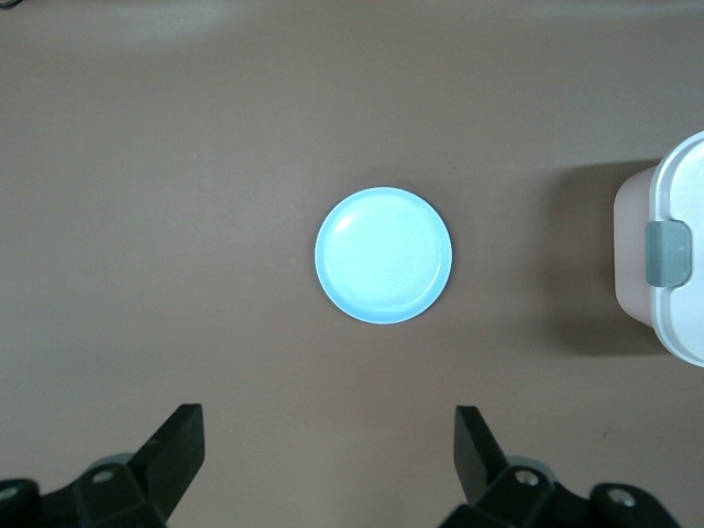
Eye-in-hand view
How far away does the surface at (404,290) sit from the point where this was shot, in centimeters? 59.3 cm.
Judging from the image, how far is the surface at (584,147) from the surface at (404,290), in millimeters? 305 mm.
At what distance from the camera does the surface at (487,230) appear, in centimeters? 58.1 cm.
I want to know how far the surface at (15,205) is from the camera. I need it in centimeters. 64.6 cm.
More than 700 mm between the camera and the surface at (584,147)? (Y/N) N.
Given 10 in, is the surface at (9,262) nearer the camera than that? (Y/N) N.
